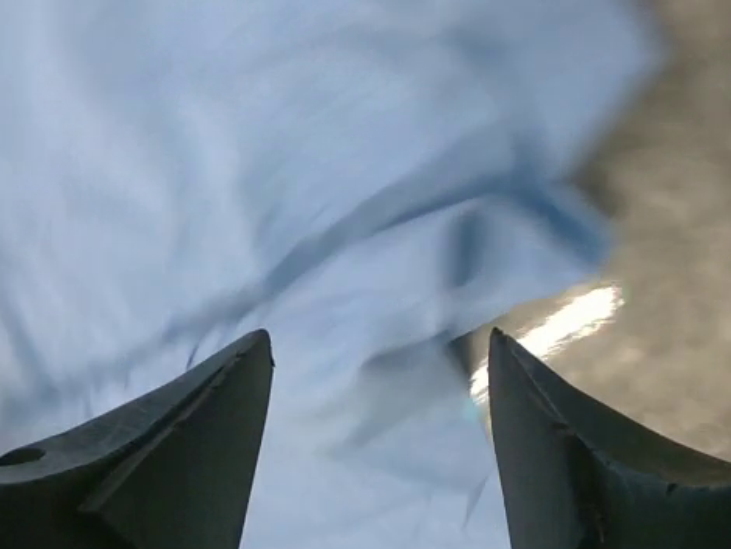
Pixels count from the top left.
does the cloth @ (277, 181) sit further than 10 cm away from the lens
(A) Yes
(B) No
A
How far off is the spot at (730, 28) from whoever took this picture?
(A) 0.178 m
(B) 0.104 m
A
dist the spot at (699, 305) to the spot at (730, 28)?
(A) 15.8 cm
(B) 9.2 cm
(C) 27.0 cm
B
